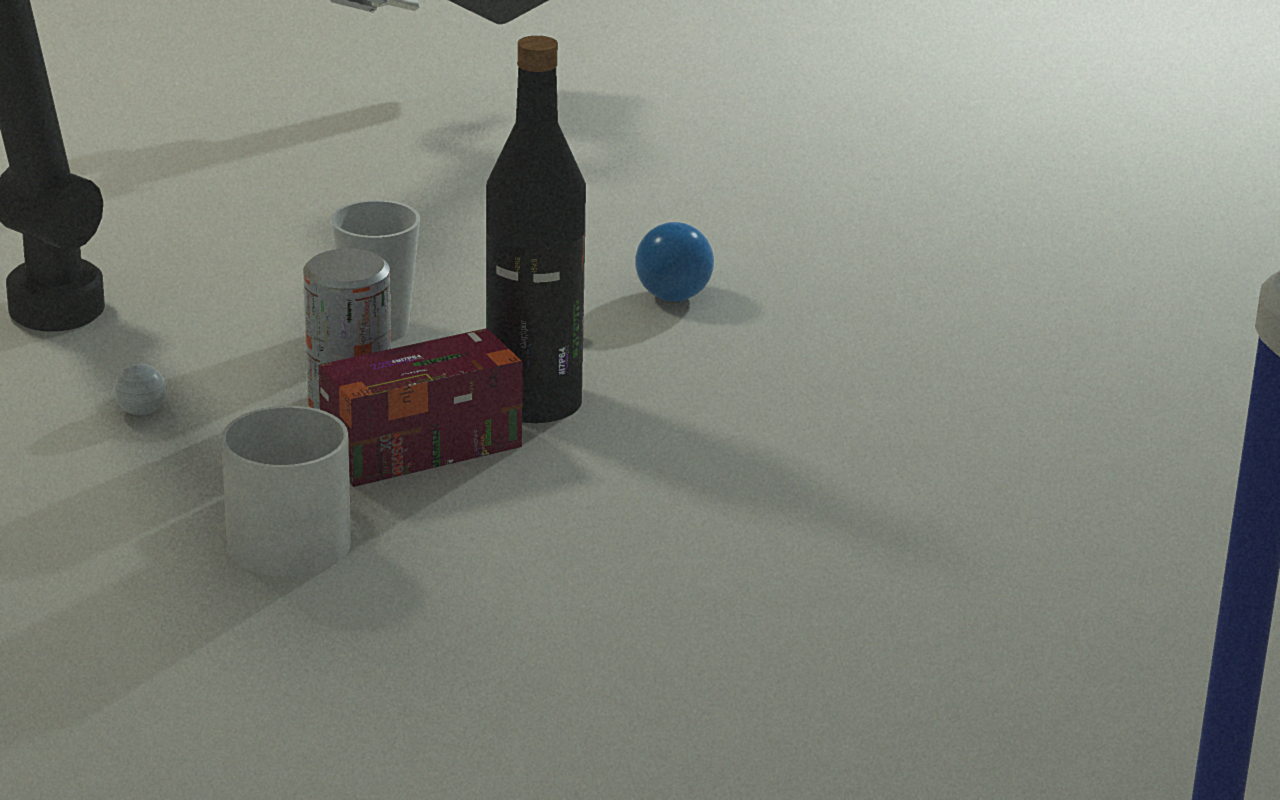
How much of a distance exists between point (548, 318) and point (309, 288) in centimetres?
18.3

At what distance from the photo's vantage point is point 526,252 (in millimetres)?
2169

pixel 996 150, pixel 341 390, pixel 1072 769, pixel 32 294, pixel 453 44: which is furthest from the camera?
pixel 453 44

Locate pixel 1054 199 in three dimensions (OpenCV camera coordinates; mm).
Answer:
(380, -184, 2636)

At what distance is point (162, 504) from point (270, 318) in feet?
1.01

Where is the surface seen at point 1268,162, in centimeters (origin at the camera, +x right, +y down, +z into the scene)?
(59.5, -22.5, 272.3)

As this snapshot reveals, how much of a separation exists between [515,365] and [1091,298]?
1.850ft

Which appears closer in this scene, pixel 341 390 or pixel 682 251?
pixel 341 390

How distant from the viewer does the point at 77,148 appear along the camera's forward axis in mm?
2679

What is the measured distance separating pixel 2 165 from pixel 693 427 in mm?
781

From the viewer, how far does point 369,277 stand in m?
2.18

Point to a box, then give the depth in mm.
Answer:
(425, 404), 2143 mm

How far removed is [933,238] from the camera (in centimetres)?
255.5

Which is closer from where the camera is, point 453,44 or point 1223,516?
point 1223,516

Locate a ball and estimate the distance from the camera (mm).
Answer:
(140,389), 2209 mm

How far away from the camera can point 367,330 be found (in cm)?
219.5

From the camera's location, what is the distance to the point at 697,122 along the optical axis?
109.13 inches

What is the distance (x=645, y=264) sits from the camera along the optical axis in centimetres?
240.1

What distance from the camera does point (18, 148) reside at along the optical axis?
2279mm
